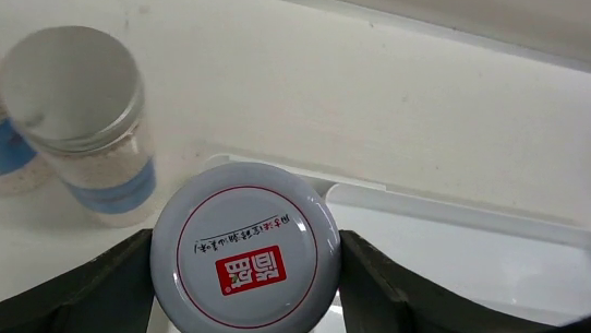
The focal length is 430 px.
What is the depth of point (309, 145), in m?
0.358
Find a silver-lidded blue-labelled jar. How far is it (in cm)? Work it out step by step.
Location: (73, 91)
Edge pixels: (25, 137), (145, 117)
Apparent size = sqrt((145 - 25)^2 + (137 - 117)^2) = 122 px
Actual size ≈ 5.0 cm
Depth = focal length * actual size / apparent size = 430 * 5.0 / 122 = 17.6 cm
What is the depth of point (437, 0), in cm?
42.0
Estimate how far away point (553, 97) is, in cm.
42.0
